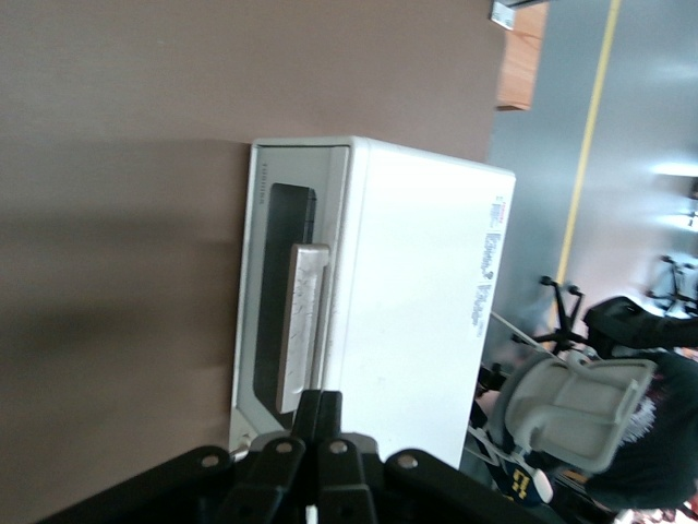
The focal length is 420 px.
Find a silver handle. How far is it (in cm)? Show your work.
Pixel: (309, 257)
Edge pixels: (293, 410), (311, 245)
Size in the image = √((311 - 293)² + (410 - 245)²) = 166 px
True size ≈ 13.0 cm
Distance from the camera = focal length · true size / size in the image = 420 · 13.0 / 166 = 32.9 cm
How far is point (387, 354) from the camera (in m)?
0.355
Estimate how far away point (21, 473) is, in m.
0.393
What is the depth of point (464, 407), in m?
0.445
